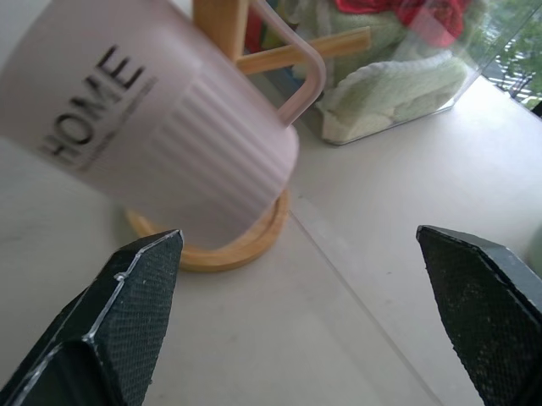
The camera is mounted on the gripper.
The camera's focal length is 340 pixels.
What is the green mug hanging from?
The mug is pink, not green; it's on a wooden stand.
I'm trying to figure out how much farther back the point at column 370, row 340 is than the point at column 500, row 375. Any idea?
The point at column 370, row 340 sits 16 cm further back.
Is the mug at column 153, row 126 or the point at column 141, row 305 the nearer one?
Pretty sure it's the point at column 141, row 305.
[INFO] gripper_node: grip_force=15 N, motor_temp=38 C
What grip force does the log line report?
15 N
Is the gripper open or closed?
Open
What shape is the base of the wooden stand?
Round
